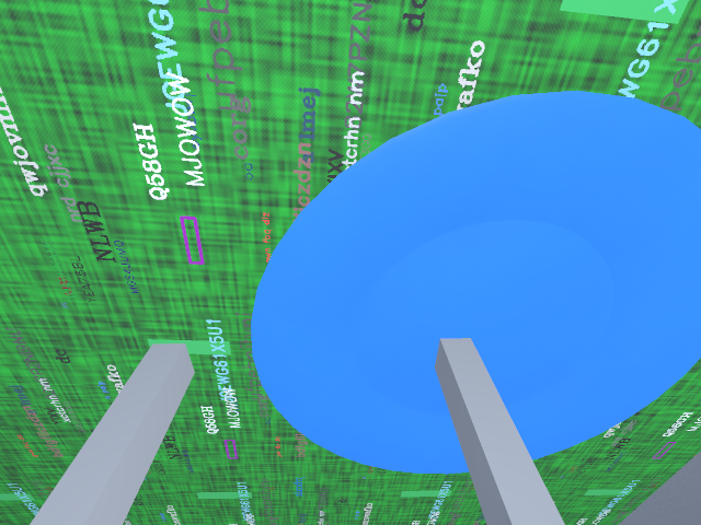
The plate at pixel column 497, row 264 is how far from the camera in inches? Return JSON.
Answer: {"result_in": 6.6}
Camera distance of pixel column 8, row 248 in inches? Return JSON.
Answer: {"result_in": 6.1}
I need the actual distance from pixel column 8, row 248 to the plate at pixel column 497, row 264, not the on-screen one. Answer in inches. Return JSON.
Answer: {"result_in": 9.3}
Given pixel column 129, row 357 and pixel column 297, row 509, return the one farther from the camera. Return JSON.
Answer: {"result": "pixel column 297, row 509"}
How far is pixel column 448, row 58 from me, looking through this camera in inches? Return JSON.
Answer: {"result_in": 4.8}
Could you estimate how far pixel column 571, row 397 is from the camera in inches? Return JSON.
Answer: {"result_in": 8.6}
